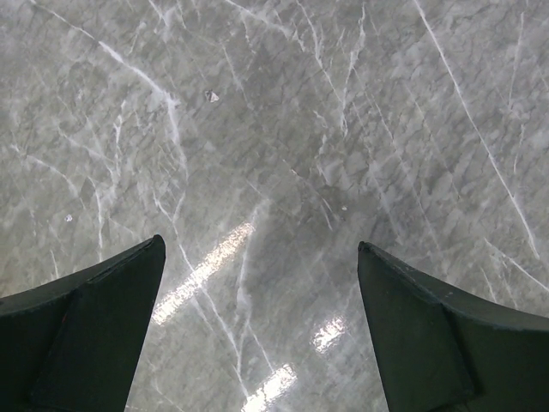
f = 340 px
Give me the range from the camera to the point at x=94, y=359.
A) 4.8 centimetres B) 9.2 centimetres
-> B
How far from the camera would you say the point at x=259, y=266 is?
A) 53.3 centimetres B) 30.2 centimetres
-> B
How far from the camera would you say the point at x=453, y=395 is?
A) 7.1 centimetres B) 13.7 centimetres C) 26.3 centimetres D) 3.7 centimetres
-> A
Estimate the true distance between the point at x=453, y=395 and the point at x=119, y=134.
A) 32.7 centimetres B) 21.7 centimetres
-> A
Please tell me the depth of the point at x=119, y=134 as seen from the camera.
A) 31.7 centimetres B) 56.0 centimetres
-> A
